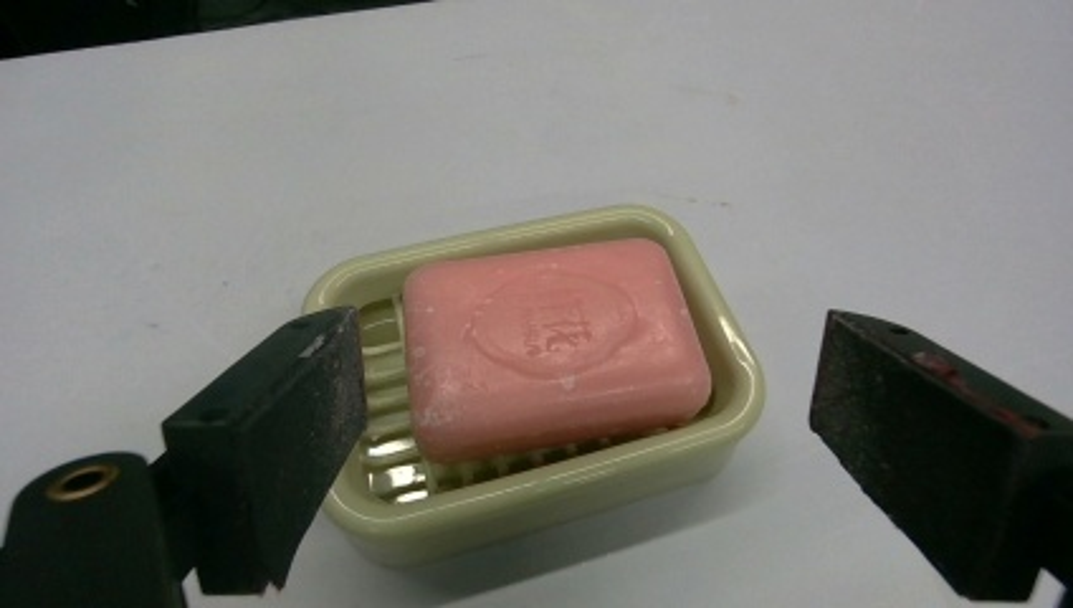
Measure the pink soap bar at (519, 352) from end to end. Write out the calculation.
Actual span ~ 7.5 cm
Edge pixels: (408, 366), (695, 331)
Apparent span = sqrt((695 - 408)**2 + (366 - 331)**2) = 289 px
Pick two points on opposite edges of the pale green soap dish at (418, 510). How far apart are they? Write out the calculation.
Actual span ~ 8.8 cm
Edge pixels: (497, 229), (560, 519)
Apparent span = sqrt((560 - 497)**2 + (519 - 229)**2) = 297 px
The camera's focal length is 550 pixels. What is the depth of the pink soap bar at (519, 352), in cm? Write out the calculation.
Depth = focal length * actual span / apparent span = 550 * 7.5 / 289 = 14.3 cm
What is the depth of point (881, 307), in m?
0.204
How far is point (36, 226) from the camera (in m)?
0.211
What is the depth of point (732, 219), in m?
0.225
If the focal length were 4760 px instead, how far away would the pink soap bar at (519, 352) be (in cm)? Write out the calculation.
Depth = focal length * actual span / apparent span = 4760 * 7.5 / 289 = 123.5 cm
